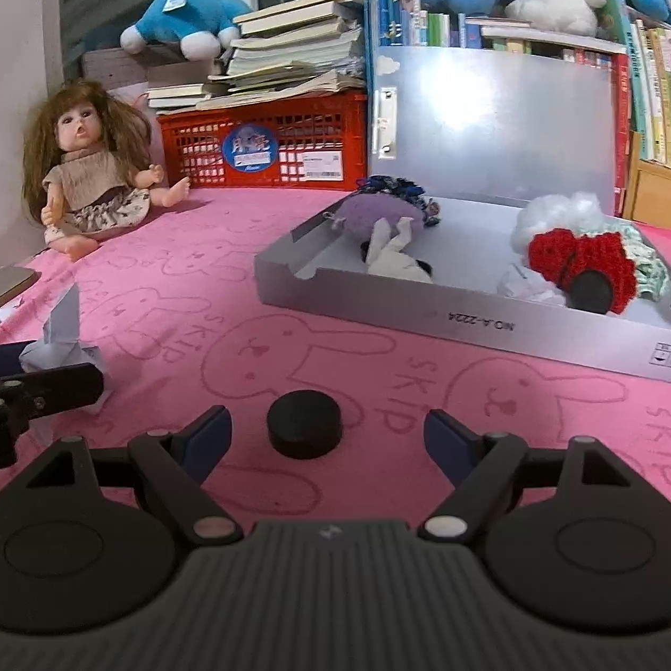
Can you work out the 3D position of the black disc relative to the camera? Please use x right, y down, z forward and give the numbers in centimeters.
17.3, -1.6, 22.5
Along the camera axes (x right, y down, z forward), how far is the black round puck from the camera in each direction? Give signed values in centimeters.
-1.2, 4.5, 16.6
